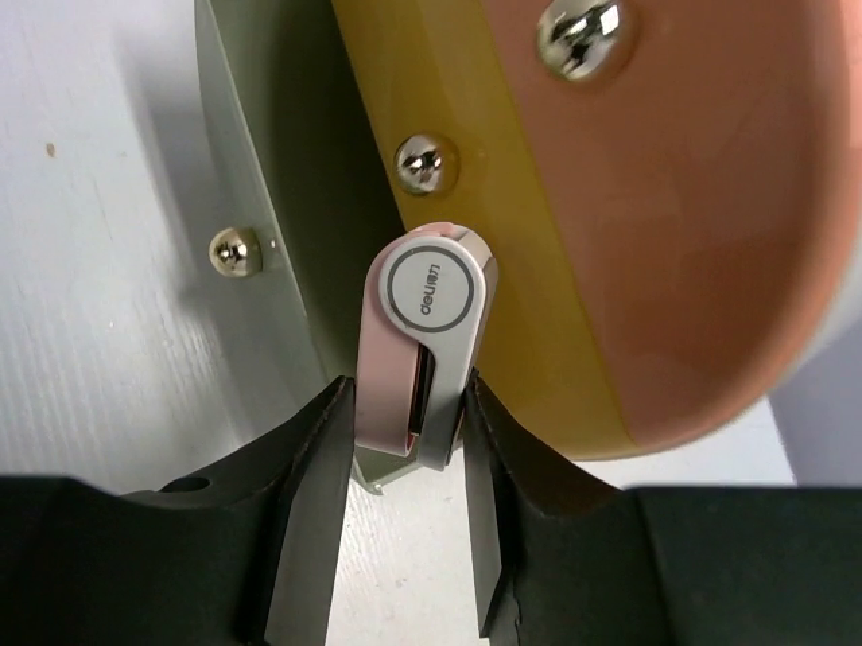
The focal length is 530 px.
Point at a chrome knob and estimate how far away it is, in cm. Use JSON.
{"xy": [426, 160], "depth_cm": 17.6}
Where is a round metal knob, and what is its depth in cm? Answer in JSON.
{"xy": [235, 248], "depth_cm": 21.7}
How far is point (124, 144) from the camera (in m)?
0.266
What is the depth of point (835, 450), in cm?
48.4
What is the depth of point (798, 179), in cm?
10.4
